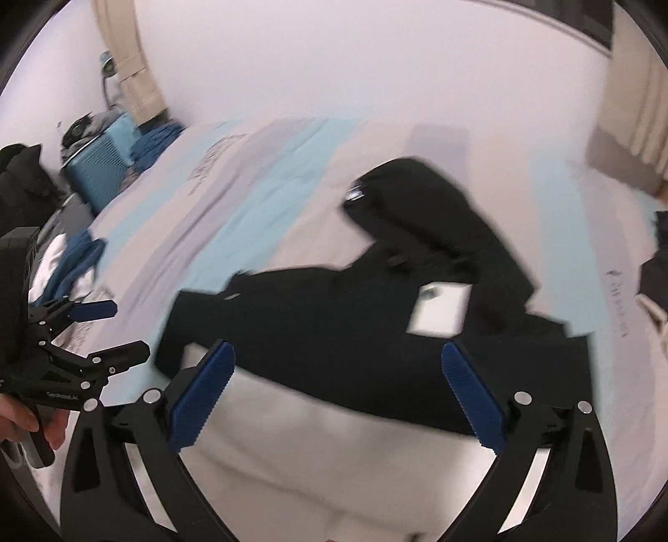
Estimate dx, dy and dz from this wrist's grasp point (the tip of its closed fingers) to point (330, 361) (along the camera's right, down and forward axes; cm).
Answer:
(-1.0, 5.9, 13.0)

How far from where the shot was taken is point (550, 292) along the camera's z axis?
28.9 centimetres

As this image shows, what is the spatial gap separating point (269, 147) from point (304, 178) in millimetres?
188

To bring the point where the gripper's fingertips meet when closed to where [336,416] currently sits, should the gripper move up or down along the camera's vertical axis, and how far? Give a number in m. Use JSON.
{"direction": "down", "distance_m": 0.106}

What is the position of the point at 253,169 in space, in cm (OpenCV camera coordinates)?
(-20.2, -23.8, 54.6)

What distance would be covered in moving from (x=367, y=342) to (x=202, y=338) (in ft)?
0.621

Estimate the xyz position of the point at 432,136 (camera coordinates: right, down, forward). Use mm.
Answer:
(217, -312, 512)

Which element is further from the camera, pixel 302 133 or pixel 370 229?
pixel 302 133

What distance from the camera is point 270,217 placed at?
444 mm

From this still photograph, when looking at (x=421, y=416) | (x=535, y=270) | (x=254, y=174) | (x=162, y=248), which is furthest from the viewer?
(x=254, y=174)

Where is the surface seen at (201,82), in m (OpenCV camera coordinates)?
(-0.505, -0.688, 0.647)

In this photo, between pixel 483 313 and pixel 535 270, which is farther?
pixel 535 270

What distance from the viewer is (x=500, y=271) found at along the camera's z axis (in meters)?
0.258

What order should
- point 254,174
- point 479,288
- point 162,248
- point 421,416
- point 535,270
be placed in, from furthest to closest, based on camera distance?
1. point 254,174
2. point 162,248
3. point 535,270
4. point 479,288
5. point 421,416

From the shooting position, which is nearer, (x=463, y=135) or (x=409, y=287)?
(x=409, y=287)

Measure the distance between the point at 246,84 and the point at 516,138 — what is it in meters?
0.824

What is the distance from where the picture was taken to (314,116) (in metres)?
0.682

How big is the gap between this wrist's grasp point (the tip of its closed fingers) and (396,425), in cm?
14.7

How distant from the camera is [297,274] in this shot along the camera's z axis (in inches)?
13.17

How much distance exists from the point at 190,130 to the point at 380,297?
98.0cm

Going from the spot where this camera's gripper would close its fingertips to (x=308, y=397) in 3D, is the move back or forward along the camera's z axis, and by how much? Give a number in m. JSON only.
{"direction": "forward", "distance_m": 0.108}

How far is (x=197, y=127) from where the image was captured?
0.770 m

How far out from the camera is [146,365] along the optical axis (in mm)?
280

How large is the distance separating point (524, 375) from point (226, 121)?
1.049 metres

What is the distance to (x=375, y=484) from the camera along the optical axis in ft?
0.573

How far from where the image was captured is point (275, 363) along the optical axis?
25.7 cm

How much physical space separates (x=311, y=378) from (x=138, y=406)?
0.691 feet
